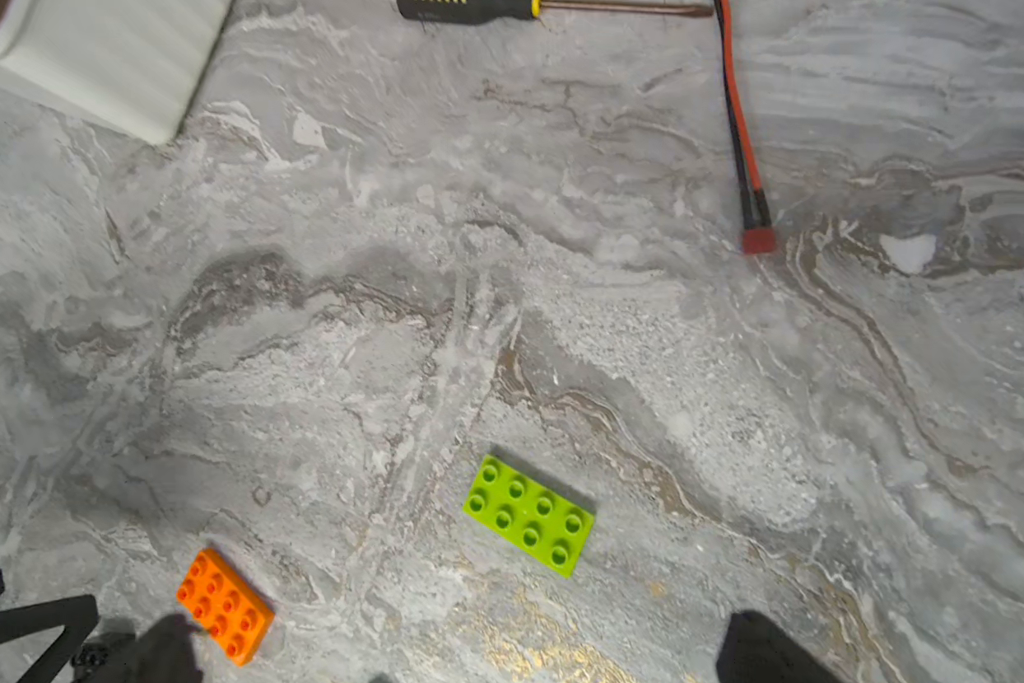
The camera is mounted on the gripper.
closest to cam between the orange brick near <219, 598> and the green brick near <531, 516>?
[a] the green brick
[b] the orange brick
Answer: [a] the green brick
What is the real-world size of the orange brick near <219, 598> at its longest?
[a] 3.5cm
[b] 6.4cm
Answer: [b] 6.4cm
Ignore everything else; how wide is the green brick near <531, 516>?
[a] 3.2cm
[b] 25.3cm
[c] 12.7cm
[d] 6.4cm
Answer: [a] 3.2cm
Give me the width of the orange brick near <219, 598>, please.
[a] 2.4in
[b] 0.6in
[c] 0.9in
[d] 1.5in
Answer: [d] 1.5in
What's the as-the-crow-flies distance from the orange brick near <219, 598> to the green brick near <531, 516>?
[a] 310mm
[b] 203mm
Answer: [b] 203mm
